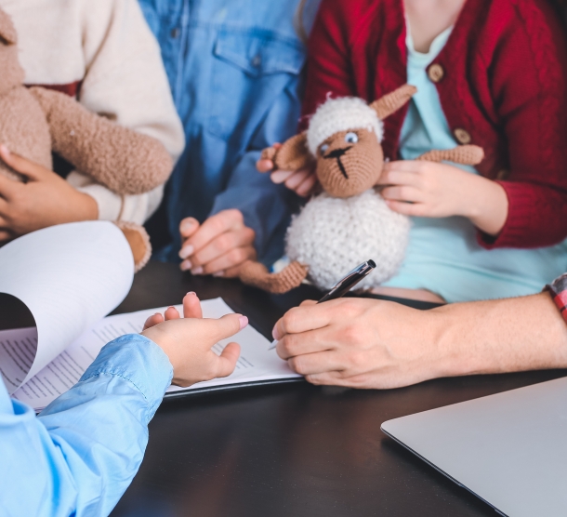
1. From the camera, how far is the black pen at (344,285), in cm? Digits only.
94.7
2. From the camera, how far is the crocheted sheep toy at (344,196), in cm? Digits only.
106.6
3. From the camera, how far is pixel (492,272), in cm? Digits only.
126.0
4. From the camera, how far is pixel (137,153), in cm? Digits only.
117.8
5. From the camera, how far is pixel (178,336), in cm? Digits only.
79.8
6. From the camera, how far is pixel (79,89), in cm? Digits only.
127.4
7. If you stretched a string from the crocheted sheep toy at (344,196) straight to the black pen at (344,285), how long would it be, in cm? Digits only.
15.8
